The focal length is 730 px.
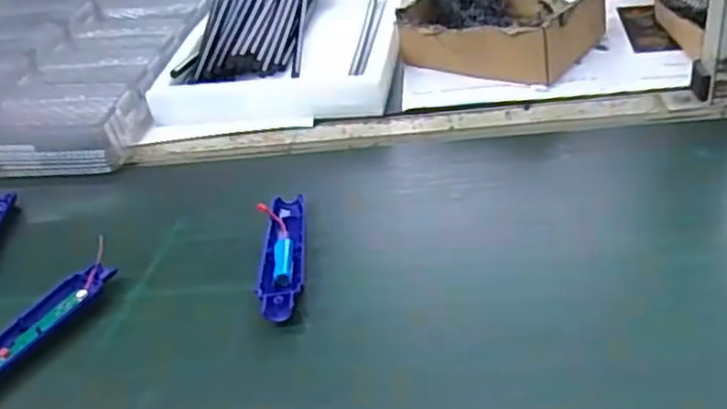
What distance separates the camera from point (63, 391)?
607mm

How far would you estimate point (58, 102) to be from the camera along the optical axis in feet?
3.082

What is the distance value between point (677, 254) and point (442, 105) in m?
0.305

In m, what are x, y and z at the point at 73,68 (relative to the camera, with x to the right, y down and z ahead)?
(-0.402, -0.189, 1.013)

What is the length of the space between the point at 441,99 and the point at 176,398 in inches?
17.56

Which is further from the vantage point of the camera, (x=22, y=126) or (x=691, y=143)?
(x=22, y=126)

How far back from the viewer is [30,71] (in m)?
0.998

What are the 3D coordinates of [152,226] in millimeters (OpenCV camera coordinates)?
(-215, 22, 744)

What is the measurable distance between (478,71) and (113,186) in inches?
17.26

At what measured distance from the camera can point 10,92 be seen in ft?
3.137

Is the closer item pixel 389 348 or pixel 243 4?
pixel 389 348

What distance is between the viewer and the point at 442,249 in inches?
31.03

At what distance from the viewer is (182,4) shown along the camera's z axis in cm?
119.8

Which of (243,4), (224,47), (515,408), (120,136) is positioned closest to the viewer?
(515,408)

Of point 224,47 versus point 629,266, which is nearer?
point 629,266

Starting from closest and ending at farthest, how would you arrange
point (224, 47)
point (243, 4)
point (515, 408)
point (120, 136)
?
1. point (515, 408)
2. point (120, 136)
3. point (224, 47)
4. point (243, 4)

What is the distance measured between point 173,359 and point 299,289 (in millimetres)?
128

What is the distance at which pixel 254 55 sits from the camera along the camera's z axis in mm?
936

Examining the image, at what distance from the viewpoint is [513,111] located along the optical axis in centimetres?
82.6

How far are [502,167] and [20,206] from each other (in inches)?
21.10

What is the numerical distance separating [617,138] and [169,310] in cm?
49.8

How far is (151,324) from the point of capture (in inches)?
24.91

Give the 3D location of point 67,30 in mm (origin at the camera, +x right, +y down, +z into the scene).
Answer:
(-450, -264, 1109)
